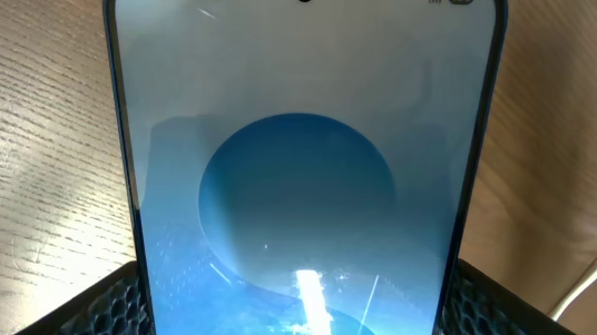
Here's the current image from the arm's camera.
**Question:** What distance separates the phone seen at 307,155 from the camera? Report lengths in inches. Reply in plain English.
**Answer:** The phone seen at 307,155 has a depth from the camera of 3 inches.

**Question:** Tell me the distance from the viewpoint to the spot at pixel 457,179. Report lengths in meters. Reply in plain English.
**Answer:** The camera sees the spot at pixel 457,179 at a depth of 0.08 meters.

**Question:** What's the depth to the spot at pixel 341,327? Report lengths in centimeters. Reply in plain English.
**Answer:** Along the camera's viewing axis, the spot at pixel 341,327 is 9 centimeters out.

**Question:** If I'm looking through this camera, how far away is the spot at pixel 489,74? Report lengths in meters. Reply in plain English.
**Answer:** The camera is separated from the spot at pixel 489,74 by 0.07 meters.

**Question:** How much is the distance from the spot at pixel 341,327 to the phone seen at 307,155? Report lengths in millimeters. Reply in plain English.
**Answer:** The 3D distance between the spot at pixel 341,327 and the phone seen at 307,155 comes to 47 millimeters.

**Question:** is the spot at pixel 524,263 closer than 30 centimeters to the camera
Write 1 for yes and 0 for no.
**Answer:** 0

